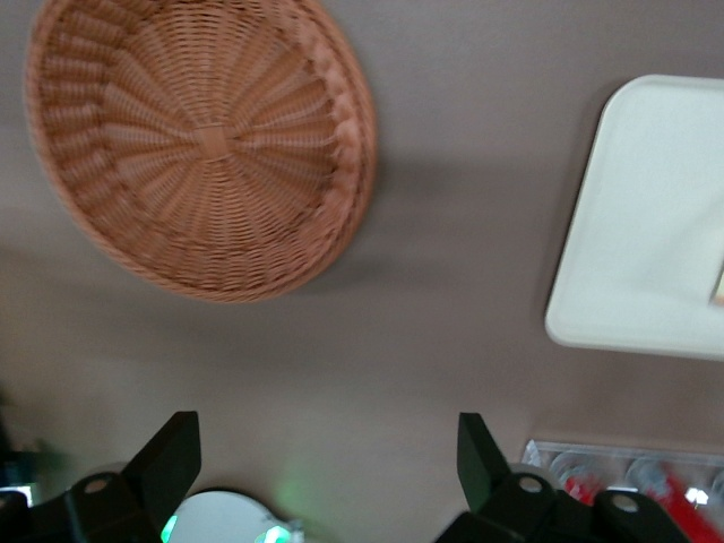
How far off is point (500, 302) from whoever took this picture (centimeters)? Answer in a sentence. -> The z-distance from the camera to point (500, 302) is 47.4 cm.
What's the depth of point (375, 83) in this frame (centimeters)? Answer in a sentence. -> In this image, the depth of point (375, 83) is roughly 38.7 cm.
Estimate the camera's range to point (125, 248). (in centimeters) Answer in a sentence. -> Point (125, 248) is at a depth of 42.0 cm.
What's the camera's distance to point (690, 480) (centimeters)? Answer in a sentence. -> Point (690, 480) has a depth from the camera of 56.0 cm.
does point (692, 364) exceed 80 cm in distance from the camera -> no
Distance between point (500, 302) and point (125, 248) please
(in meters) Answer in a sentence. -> Point (500, 302) and point (125, 248) are 0.385 m apart.
